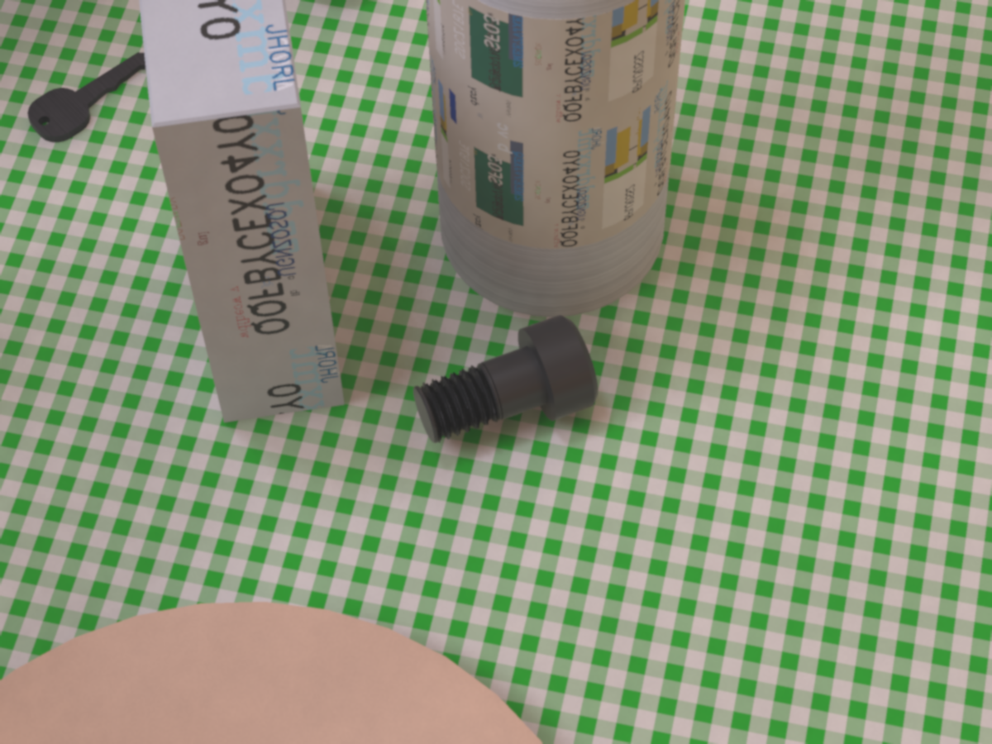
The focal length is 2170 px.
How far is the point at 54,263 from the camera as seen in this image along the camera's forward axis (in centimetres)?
73.0

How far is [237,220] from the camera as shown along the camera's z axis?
60.5 centimetres

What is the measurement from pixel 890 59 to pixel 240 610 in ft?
1.014

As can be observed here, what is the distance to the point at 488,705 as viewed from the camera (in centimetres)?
63.0

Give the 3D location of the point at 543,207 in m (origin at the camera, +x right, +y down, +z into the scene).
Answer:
(0.015, -0.050, 0.663)

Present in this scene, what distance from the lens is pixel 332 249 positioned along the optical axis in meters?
0.732

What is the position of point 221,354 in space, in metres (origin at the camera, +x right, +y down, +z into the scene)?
(-0.084, -0.005, 0.662)

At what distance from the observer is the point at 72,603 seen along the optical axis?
2.182ft

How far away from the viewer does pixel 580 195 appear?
2.162 feet

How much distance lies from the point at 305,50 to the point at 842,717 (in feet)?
1.010

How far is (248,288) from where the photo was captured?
0.634 m

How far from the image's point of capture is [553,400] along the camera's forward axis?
26.60 inches

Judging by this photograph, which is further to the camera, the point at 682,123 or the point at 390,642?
the point at 682,123

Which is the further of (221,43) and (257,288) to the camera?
(257,288)

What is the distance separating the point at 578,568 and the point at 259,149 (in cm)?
17.4

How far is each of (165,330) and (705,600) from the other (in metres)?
0.200
